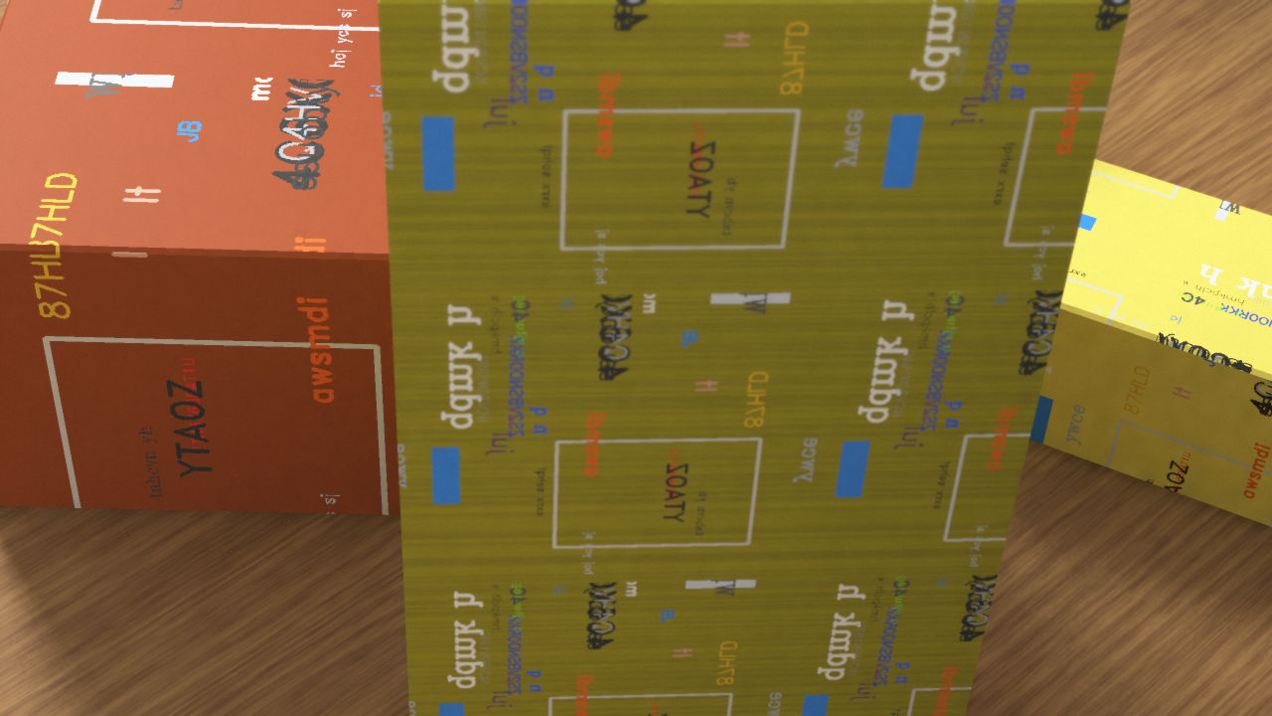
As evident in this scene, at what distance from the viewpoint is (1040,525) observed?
0.42 meters

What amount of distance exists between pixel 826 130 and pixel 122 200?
157 millimetres

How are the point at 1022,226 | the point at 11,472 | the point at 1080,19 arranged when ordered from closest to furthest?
1. the point at 1080,19
2. the point at 1022,226
3. the point at 11,472

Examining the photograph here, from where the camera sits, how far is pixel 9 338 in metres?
0.38

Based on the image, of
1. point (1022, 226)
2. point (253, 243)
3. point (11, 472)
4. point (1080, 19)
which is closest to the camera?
point (1080, 19)

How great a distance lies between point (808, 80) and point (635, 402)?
5.5 centimetres

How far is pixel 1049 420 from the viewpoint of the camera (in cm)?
43.0

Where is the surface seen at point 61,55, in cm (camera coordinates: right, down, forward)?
(-10.3, -5.4, 40.6)

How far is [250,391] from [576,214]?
0.450 feet

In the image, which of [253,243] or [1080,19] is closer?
[1080,19]

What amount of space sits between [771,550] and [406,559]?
51 millimetres

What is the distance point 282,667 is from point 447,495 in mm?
99

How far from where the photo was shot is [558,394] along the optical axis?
11.46 inches

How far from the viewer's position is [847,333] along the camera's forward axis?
0.941 ft

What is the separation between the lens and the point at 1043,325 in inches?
11.34

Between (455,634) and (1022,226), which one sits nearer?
(1022,226)

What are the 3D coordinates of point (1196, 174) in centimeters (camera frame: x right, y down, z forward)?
(12.4, -4.0, 49.8)

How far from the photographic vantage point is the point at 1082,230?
16.79 inches

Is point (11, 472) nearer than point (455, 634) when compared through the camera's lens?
No

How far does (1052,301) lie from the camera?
28.5cm

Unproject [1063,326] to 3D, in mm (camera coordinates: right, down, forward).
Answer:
(78, -6, 414)

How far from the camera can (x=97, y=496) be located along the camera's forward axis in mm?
410

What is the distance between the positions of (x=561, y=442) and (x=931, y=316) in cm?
5.1
